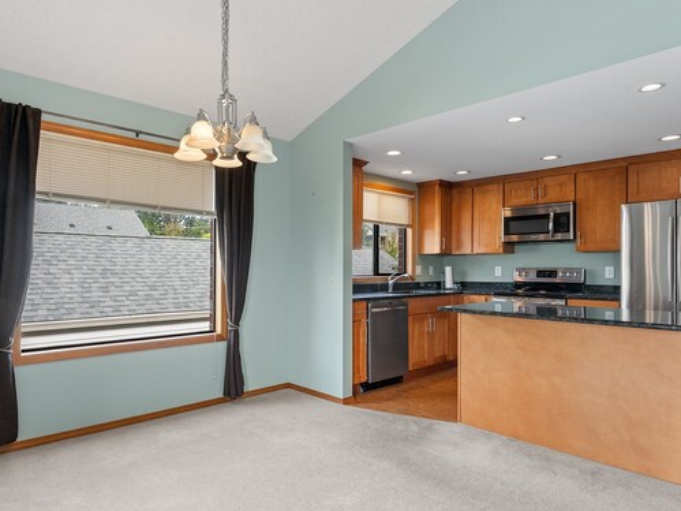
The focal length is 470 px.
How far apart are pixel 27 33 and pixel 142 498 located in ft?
9.59

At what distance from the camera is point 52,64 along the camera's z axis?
3.14 meters

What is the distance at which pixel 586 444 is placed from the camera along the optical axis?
313 centimetres

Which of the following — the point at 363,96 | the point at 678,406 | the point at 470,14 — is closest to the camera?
the point at 678,406

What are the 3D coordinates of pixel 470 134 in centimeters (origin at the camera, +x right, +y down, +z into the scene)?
(110, -103, 410)

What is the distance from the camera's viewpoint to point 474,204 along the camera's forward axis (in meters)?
6.14

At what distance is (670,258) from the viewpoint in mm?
4331

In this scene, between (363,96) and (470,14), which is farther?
(363,96)

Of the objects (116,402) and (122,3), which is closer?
(122,3)

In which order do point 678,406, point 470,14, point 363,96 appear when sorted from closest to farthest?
point 678,406 → point 470,14 → point 363,96

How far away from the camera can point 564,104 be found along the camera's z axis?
341 cm

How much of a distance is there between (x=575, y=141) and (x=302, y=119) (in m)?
2.49

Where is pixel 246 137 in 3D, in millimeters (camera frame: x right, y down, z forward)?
(-479, -594, 2338)

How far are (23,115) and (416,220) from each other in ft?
15.0

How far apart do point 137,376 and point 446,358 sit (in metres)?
3.60

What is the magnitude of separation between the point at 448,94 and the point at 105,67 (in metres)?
2.50

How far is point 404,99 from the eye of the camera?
149 inches

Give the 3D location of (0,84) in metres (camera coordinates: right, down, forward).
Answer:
(-2.31, -1.16, 3.04)

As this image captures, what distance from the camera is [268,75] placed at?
3.85 metres

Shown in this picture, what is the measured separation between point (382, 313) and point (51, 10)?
3.65 m

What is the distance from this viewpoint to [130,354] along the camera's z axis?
11.9ft

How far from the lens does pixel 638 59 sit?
9.00 feet

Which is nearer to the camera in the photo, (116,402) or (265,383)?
(116,402)
